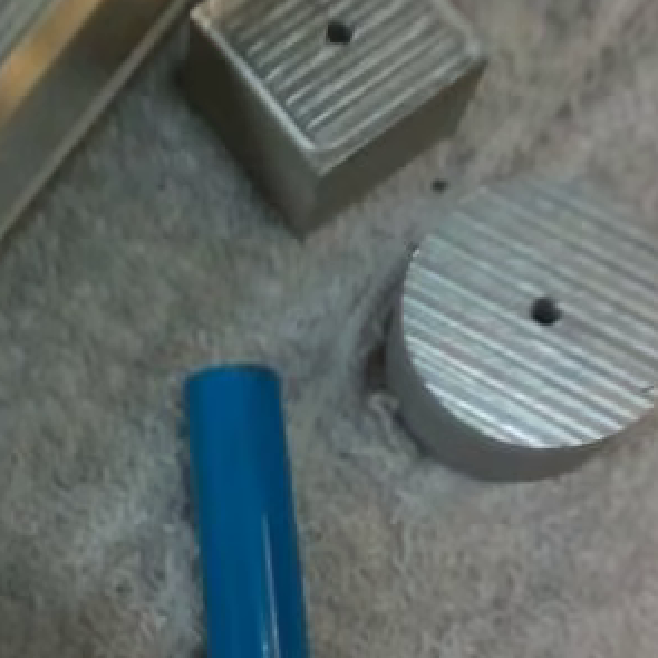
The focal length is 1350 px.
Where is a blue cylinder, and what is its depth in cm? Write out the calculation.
Pixel: (255, 616)
Edges: (201, 550), (298, 539)
Span in the image = √((298 - 201)² + (550 - 539)²) = 98 px
Actual span ≈ 1.8 cm
Depth = focal length × actual span / span in the image = 1350 × 1.8 / 98 = 24.8 cm
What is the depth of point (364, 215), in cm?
27.0
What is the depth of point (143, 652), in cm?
25.4
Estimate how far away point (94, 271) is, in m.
0.269
